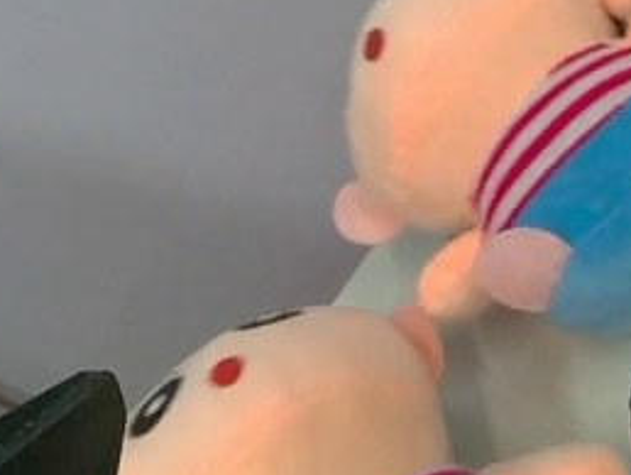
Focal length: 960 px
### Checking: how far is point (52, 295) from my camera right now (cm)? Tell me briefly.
In this image, the depth of point (52, 295) is roughly 64.2 centimetres.

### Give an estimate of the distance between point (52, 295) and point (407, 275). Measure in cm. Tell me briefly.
In the real scene, point (52, 295) and point (407, 275) are separated by 32.3 centimetres, point to point.

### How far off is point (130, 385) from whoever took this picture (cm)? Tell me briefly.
From the lens, point (130, 385) is about 71.1 centimetres away.

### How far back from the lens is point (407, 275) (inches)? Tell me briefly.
Point (407, 275) appears at a camera distance of 15.7 inches.

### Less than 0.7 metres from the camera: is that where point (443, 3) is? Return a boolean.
true

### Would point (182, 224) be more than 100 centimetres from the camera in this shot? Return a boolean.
false

